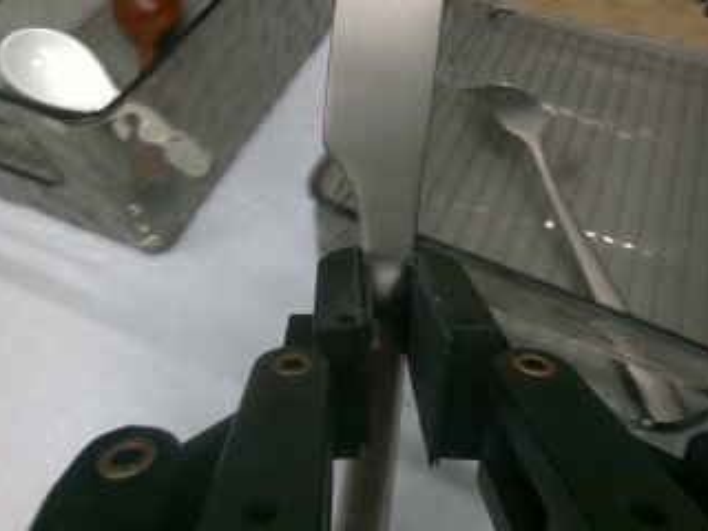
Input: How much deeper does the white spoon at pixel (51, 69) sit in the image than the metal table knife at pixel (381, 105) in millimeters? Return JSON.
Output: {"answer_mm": 150}
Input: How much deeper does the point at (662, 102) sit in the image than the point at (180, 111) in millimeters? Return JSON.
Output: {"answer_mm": 91}
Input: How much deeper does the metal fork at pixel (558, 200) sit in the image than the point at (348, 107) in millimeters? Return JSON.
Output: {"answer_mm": 123}
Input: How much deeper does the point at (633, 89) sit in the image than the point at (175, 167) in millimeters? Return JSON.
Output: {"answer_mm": 87}
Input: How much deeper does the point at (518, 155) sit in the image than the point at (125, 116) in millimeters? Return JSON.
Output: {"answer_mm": 93}
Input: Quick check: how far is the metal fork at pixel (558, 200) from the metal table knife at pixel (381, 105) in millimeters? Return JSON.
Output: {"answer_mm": 150}
